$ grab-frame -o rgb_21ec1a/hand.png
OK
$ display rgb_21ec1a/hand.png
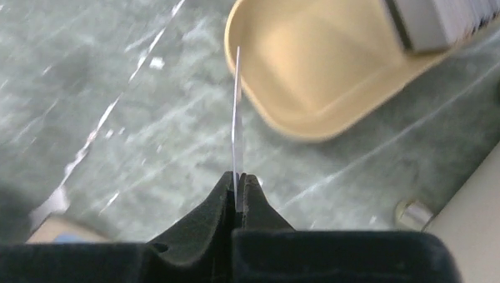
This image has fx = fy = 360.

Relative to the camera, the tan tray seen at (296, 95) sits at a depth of 25.9 centimeters.
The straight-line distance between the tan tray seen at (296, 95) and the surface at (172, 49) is 9.2 centimeters.
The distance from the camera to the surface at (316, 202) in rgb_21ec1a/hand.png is 27.9 centimeters.
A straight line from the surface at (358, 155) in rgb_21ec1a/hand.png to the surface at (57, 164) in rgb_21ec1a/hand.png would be 22.0 centimeters long.
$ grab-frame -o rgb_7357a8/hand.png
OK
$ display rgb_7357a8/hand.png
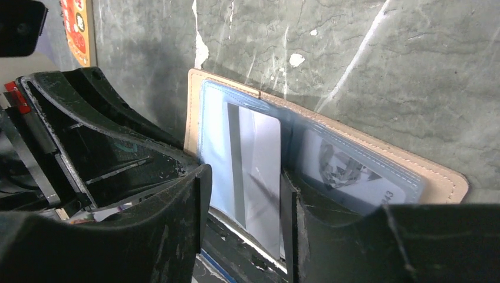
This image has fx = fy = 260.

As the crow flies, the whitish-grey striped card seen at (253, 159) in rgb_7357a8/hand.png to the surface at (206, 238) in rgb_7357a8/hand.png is 13.9 centimeters.
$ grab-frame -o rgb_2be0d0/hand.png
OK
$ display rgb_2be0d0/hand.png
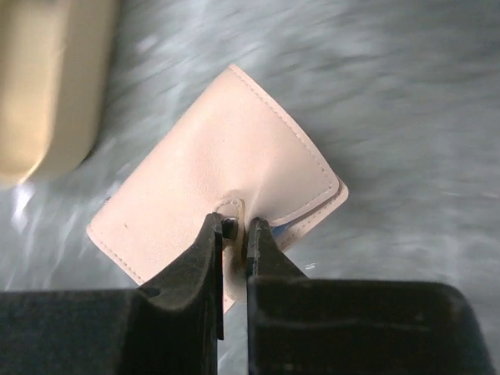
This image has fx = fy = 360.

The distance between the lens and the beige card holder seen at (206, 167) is 15.6 centimeters.
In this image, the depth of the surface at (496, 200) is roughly 17.7 centimeters.
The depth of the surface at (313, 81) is 19.5 centimeters.
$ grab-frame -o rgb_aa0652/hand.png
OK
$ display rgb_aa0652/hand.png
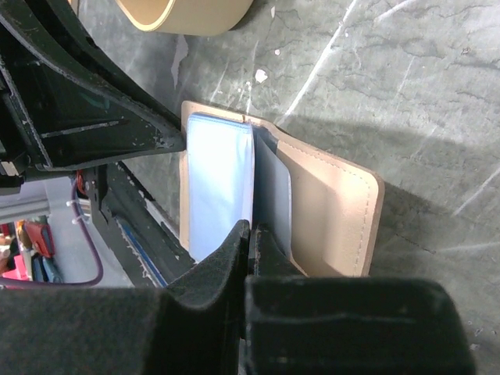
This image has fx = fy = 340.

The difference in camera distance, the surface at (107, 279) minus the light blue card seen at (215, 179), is 25.4 centimeters.
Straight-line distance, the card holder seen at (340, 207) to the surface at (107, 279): 40.1 centimeters.
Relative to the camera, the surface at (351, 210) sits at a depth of 12.8 centimeters.
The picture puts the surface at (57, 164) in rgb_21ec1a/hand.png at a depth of 25.8 centimeters.
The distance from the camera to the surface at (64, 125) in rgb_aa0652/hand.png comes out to 20.3 centimeters.
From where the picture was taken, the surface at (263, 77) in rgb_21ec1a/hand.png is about 25.5 centimeters away.
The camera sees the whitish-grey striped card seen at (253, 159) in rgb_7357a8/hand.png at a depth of 15.2 centimeters.
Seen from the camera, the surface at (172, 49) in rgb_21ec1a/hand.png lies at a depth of 24.9 centimeters.
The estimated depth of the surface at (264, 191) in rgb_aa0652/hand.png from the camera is 16.2 centimeters.
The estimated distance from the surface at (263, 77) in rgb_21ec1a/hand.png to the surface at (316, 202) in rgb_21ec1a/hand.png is 10.5 centimeters.
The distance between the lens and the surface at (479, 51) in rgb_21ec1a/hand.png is 26.7 centimeters.
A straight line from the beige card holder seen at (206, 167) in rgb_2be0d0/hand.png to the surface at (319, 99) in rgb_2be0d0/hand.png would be 7.9 centimeters long.
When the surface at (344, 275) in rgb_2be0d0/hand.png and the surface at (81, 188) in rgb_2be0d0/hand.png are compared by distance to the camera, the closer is the surface at (344, 275) in rgb_2be0d0/hand.png.
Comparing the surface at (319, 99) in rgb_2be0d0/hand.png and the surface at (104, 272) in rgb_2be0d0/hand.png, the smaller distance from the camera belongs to the surface at (319, 99) in rgb_2be0d0/hand.png.
